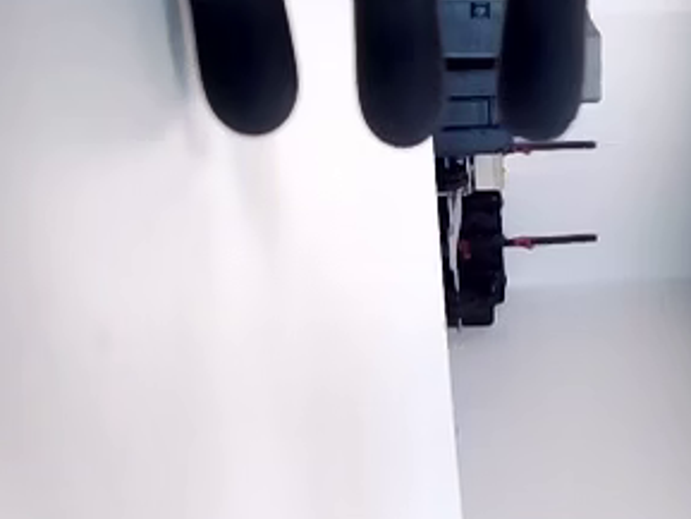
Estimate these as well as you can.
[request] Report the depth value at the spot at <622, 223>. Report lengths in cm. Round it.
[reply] approximately 472 centimetres
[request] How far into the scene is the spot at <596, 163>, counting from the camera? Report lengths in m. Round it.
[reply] approximately 4.57 metres
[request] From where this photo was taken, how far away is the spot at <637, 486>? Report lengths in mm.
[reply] approximately 3498 millimetres
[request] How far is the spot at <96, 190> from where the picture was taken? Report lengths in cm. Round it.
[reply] approximately 9 centimetres
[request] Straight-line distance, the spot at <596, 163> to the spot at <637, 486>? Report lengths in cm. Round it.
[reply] approximately 168 centimetres
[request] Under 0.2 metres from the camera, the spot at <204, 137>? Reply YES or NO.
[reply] YES
